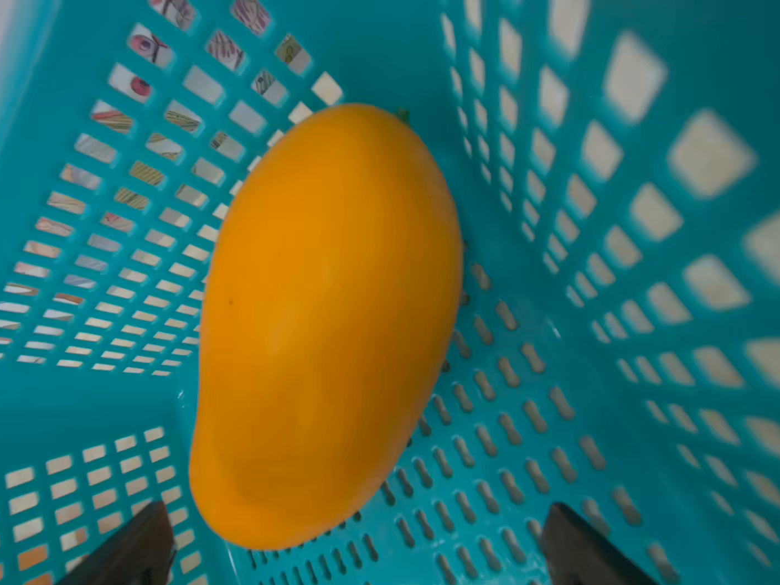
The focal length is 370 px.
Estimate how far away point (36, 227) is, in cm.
11.7
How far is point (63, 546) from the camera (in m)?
0.159
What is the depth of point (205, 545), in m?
0.190
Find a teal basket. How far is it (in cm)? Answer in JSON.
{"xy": [73, 402], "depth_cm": 17.8}
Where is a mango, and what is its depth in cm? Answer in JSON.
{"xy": [326, 321], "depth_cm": 8.6}
